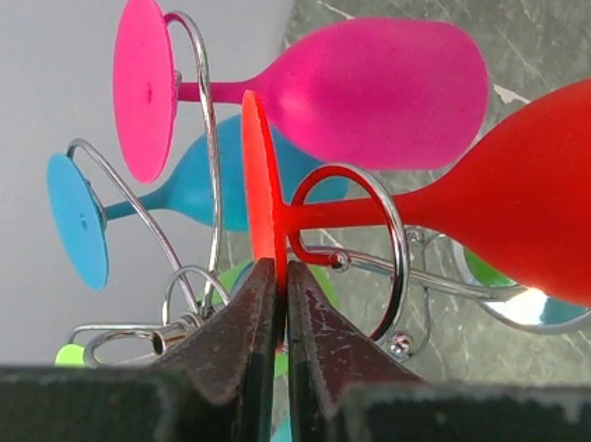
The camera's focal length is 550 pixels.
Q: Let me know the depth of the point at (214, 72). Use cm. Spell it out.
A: sixty-one centimetres
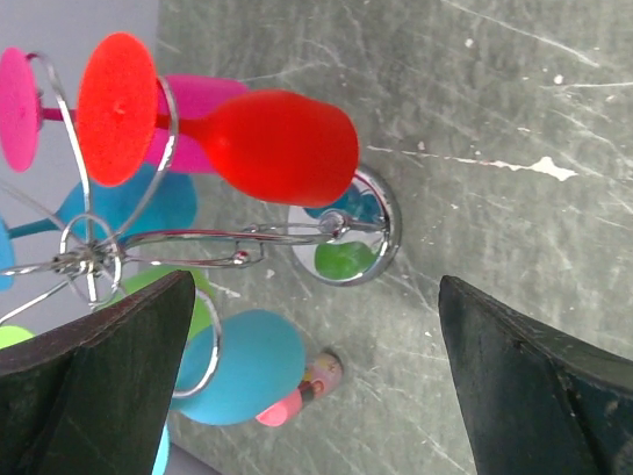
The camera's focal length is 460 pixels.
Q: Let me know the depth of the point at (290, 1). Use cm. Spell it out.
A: fifty-six centimetres
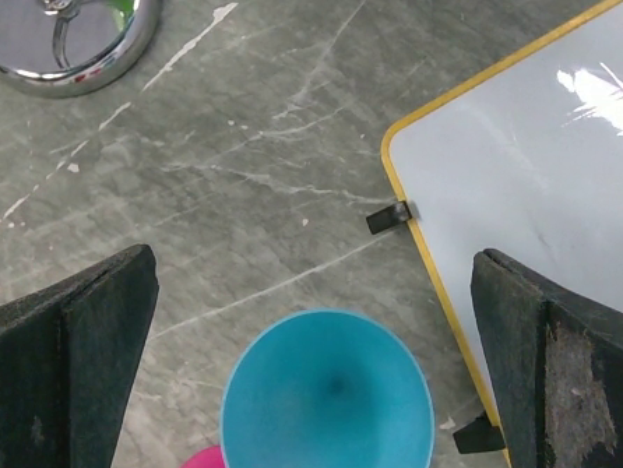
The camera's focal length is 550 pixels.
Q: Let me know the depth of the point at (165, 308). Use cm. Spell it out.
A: thirty-nine centimetres
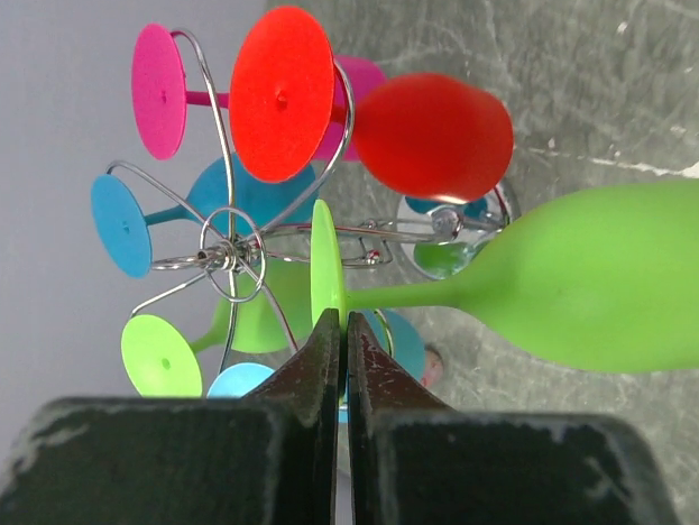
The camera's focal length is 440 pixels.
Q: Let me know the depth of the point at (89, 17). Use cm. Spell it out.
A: forty-eight centimetres
